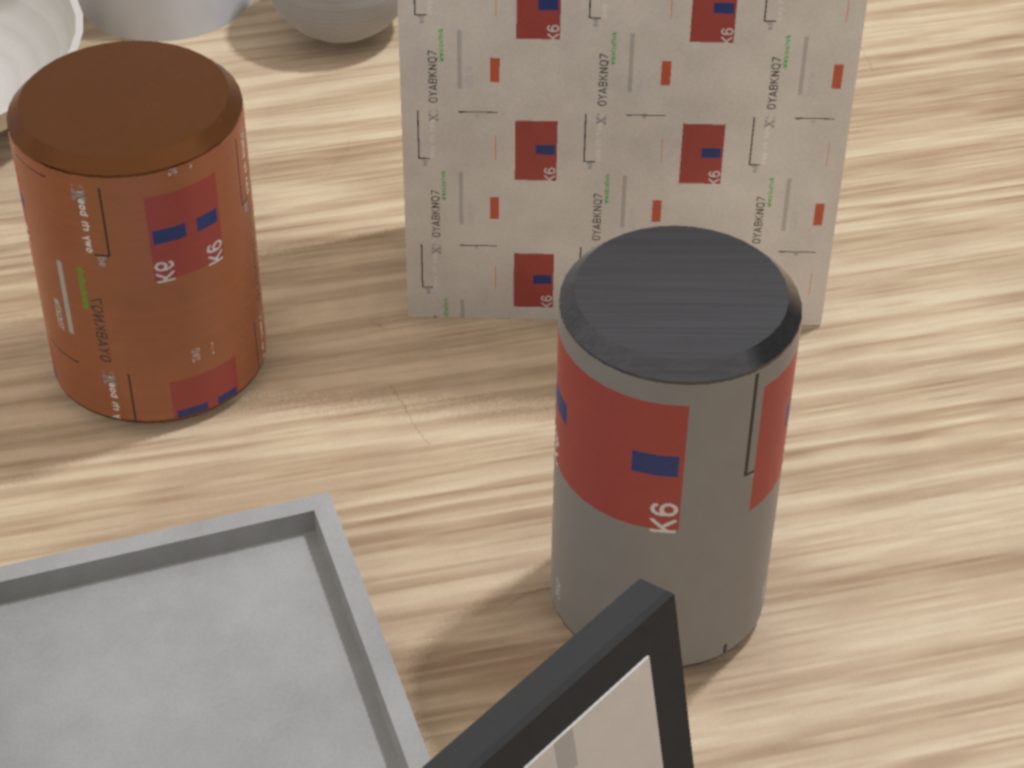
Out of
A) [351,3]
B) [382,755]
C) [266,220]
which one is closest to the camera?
[382,755]

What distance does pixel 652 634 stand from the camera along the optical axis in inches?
14.04

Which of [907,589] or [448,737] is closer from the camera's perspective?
[448,737]

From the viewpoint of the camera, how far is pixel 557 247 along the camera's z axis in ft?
2.29

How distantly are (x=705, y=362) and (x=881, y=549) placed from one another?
14.8 centimetres

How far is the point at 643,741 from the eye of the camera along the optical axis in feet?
1.20

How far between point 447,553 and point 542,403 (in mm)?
78

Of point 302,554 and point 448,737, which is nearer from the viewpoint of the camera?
point 448,737

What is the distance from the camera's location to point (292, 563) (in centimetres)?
62.7

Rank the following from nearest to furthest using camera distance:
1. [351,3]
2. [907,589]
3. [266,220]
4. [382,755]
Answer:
[382,755] → [907,589] → [266,220] → [351,3]

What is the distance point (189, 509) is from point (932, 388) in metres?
0.26

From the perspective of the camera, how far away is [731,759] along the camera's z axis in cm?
57.5

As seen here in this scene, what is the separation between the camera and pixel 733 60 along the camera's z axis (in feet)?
2.12

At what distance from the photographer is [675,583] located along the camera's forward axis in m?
0.57

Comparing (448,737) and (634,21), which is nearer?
(448,737)

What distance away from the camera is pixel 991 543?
64.0 centimetres

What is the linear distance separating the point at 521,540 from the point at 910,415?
0.15 metres

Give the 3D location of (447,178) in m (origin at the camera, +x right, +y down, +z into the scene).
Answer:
(-0.022, -0.070, 0.680)

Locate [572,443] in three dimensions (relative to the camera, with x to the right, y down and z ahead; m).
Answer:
(0.017, 0.017, 0.556)

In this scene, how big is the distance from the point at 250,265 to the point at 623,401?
0.18 meters

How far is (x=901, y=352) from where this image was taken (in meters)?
0.71

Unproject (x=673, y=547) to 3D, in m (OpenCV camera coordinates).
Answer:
(0.045, 0.046, 0.560)

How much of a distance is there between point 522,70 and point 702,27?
60 millimetres
